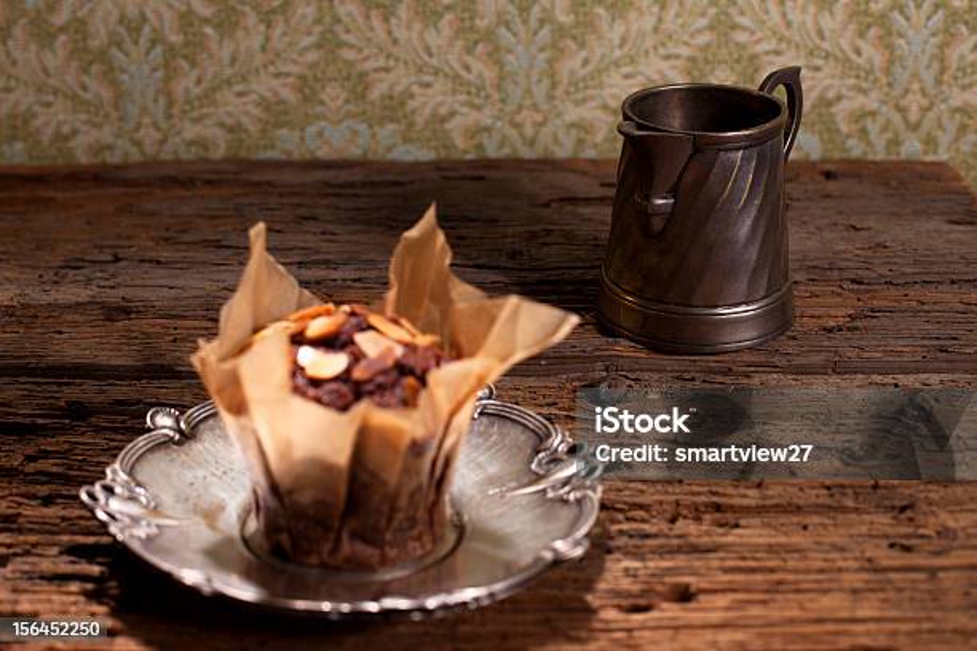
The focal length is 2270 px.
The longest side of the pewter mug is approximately 10.8cm.
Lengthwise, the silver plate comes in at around 16.6cm.
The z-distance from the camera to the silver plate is 73.5cm.
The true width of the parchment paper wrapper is 10.4cm.
